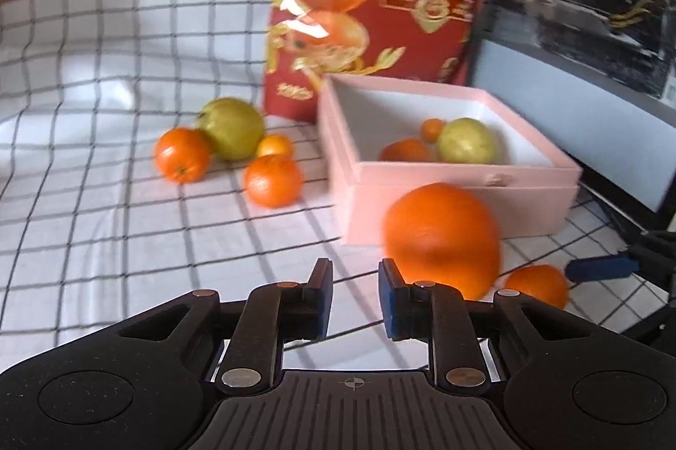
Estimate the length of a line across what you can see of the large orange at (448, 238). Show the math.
Real span ≈ 7.5 cm
Endpoints: (384, 220), (500, 253)
Apparent span = sqrt((500 - 384)^2 + (253 - 220)^2) = 121 px
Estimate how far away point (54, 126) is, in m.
0.30
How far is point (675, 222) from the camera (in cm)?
25.9
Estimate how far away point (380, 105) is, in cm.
42.5
